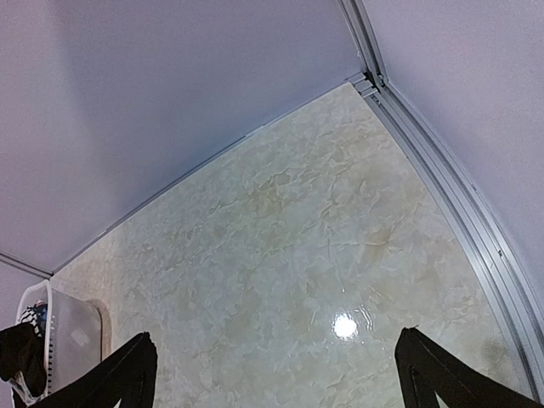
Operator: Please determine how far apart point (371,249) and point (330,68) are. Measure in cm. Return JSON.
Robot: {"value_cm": 34.1}
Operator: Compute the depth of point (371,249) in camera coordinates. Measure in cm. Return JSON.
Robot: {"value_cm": 34.7}
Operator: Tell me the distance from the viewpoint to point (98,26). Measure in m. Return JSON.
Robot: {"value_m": 0.333}
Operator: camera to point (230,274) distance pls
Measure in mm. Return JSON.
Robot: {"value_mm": 436}
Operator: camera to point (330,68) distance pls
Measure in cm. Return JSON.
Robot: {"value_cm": 49.3}
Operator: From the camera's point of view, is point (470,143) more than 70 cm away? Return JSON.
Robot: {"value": false}
